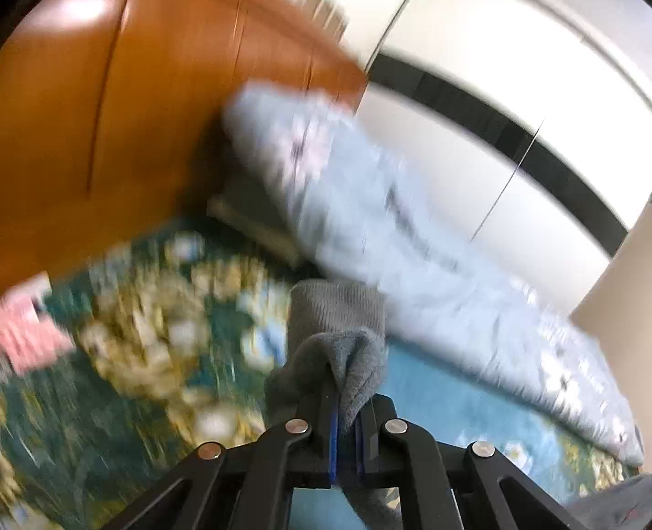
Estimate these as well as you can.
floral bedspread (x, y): 153,340
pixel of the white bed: no white bed in view
